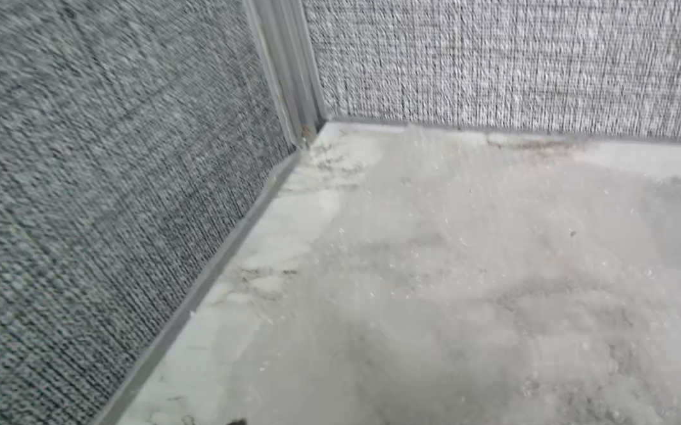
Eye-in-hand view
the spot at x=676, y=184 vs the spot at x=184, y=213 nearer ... spot at x=676, y=184
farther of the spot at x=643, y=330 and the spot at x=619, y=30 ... spot at x=619, y=30
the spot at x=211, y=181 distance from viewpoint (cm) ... 43.8
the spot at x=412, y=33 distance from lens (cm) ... 45.5
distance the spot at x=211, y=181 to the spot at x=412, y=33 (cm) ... 24.6
